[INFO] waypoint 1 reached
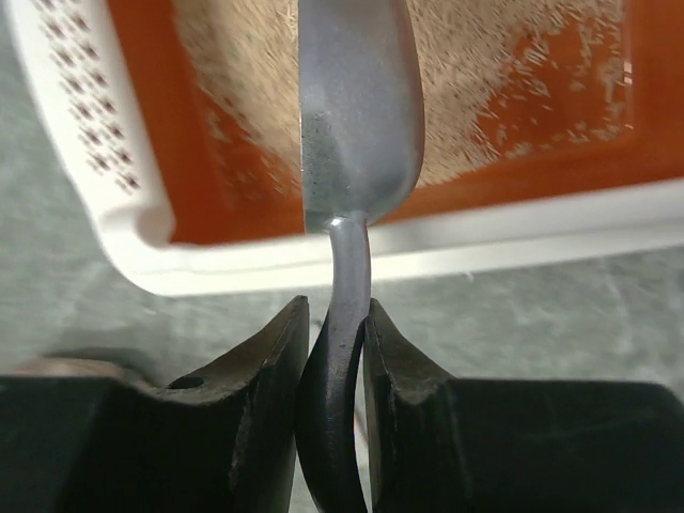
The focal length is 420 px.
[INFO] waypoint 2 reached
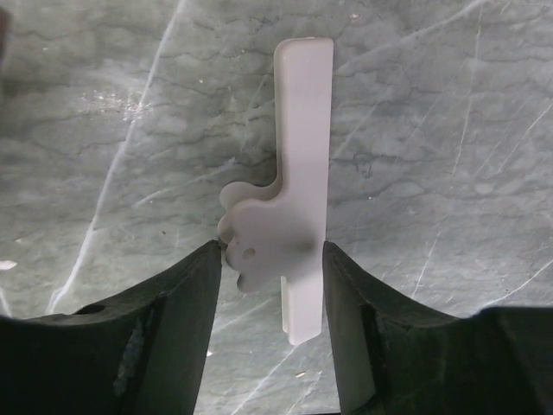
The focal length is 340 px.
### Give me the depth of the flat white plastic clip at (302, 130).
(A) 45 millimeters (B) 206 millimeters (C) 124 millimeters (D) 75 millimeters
C

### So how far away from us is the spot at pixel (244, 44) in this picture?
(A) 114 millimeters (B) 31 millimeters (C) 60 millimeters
A

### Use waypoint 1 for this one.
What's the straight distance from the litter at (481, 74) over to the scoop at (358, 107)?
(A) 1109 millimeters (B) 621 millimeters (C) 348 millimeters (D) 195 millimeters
D

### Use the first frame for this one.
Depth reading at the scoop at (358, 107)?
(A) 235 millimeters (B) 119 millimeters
B

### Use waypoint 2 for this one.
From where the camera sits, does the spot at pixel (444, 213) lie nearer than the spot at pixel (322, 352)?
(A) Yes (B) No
A

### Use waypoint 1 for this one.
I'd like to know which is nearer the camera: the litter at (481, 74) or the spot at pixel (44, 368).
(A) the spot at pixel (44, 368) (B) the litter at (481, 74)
B

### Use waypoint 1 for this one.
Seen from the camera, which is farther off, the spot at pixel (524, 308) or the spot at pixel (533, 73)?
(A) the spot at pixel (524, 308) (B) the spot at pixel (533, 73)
A

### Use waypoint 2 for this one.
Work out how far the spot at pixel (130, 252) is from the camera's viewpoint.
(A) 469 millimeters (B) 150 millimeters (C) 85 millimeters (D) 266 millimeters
B

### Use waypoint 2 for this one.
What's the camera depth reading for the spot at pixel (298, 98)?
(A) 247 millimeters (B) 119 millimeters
B

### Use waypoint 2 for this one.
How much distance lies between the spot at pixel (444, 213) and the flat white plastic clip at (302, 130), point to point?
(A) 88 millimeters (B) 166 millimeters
A

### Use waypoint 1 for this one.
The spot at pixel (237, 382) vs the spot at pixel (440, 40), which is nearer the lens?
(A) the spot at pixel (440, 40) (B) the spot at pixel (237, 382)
B

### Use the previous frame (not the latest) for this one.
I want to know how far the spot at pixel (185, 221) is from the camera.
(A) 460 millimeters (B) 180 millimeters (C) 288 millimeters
C

